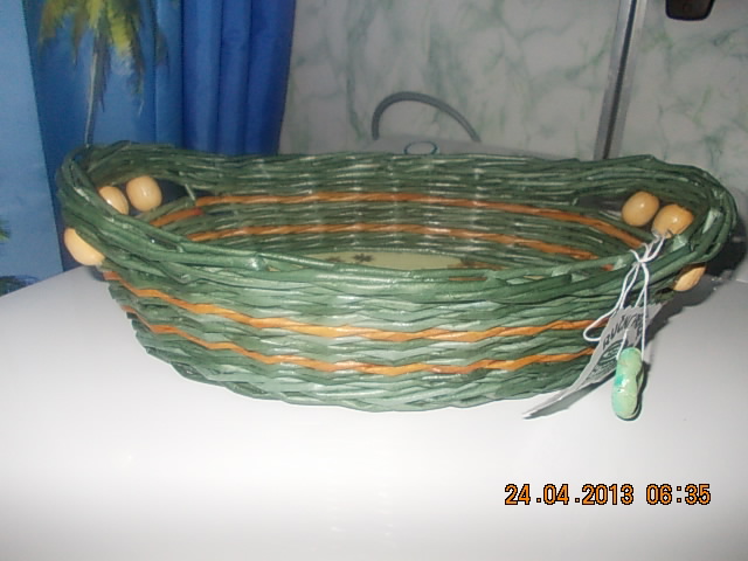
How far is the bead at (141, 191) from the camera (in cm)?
35.3
